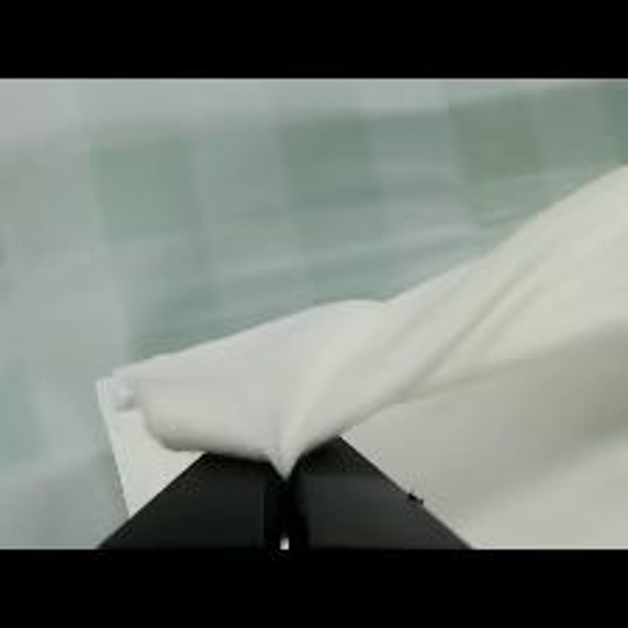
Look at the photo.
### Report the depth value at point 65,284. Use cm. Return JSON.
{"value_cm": 26.4}

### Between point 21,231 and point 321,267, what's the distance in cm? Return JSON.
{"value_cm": 12.0}

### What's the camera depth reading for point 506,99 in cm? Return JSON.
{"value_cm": 30.2}

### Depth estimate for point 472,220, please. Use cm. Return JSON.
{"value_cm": 29.5}

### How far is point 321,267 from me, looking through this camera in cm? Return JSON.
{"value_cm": 28.3}

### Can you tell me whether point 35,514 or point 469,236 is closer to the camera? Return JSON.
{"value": "point 35,514"}

